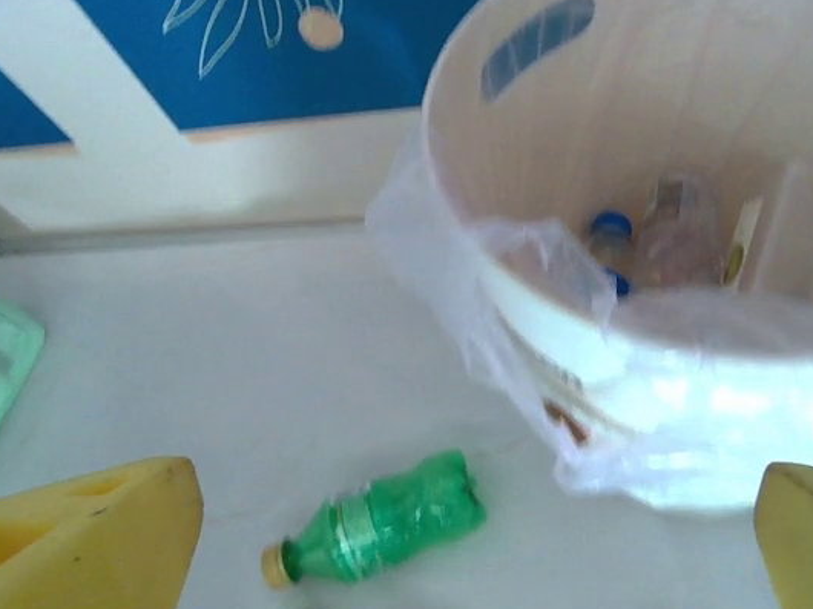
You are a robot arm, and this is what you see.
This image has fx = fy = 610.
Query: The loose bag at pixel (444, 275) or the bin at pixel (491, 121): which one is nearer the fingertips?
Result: The loose bag.
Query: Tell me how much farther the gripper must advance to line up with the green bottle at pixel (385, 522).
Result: 21.9 cm.
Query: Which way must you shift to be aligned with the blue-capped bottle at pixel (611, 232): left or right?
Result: Right.
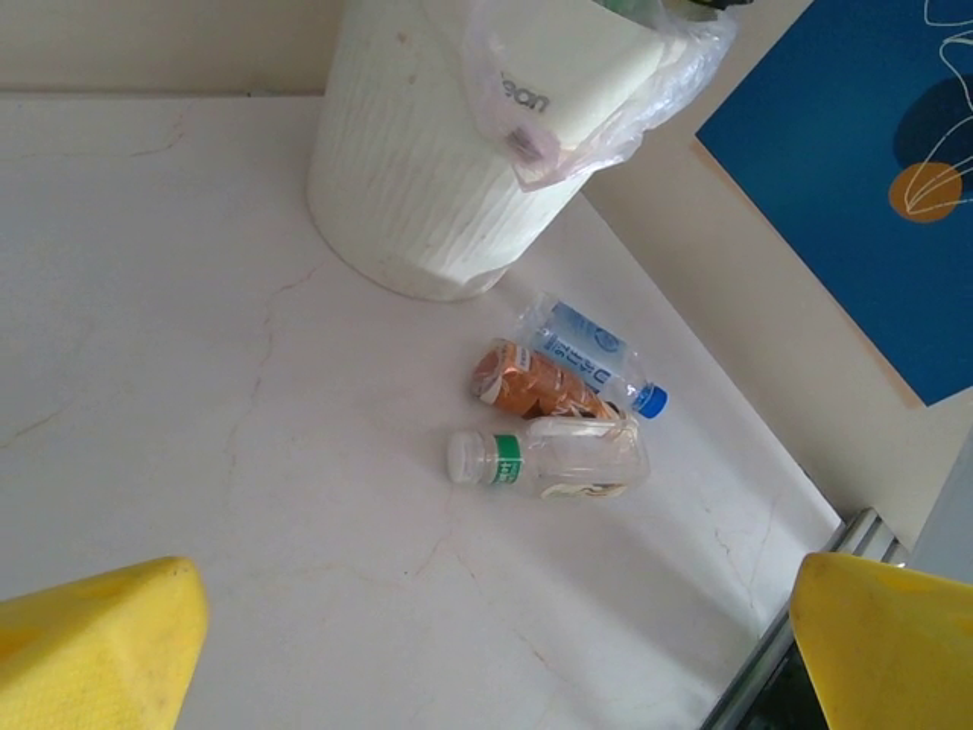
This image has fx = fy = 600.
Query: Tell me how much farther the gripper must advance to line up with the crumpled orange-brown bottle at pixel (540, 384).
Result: 37.0 cm.
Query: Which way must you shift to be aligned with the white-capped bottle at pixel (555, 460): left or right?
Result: Right.
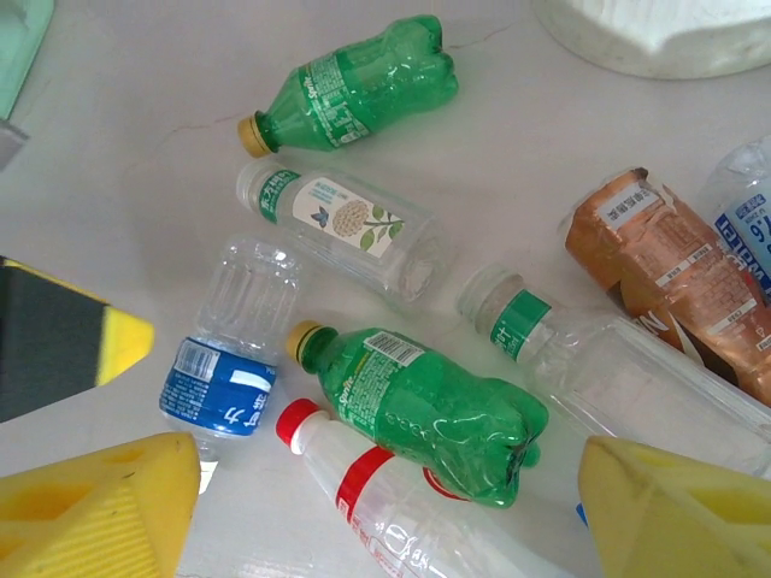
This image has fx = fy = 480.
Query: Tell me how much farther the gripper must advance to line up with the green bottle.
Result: 11.5 cm.
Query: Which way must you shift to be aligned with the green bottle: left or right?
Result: Right.
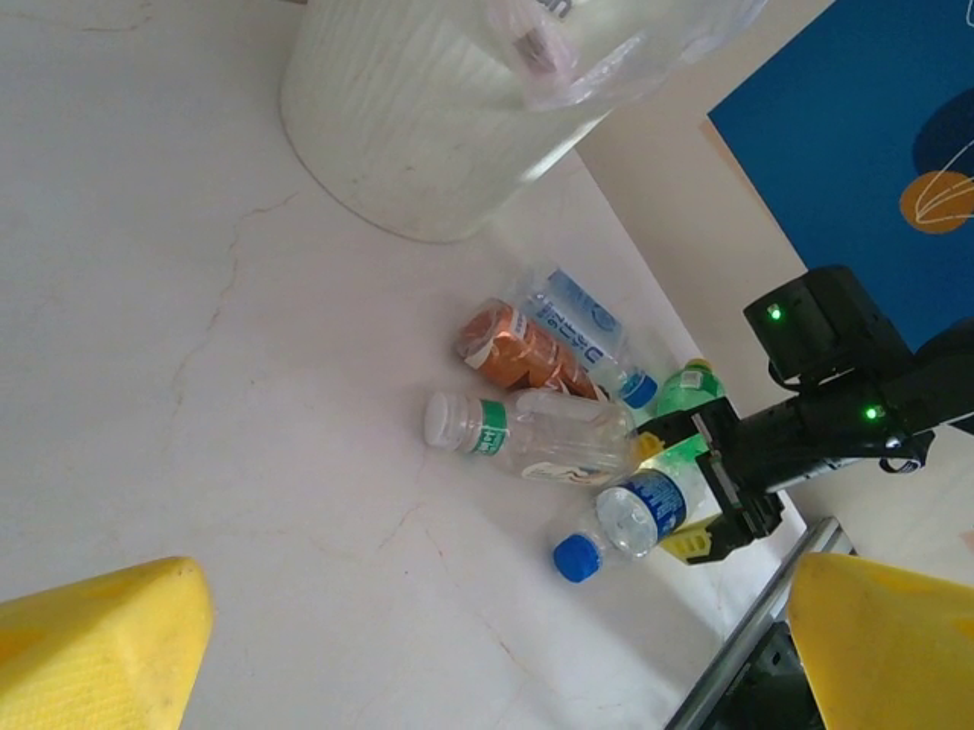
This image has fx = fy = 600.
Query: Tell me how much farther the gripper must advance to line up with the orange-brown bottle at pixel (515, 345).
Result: 33.6 cm.
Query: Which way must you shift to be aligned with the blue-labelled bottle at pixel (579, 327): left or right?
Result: Right.
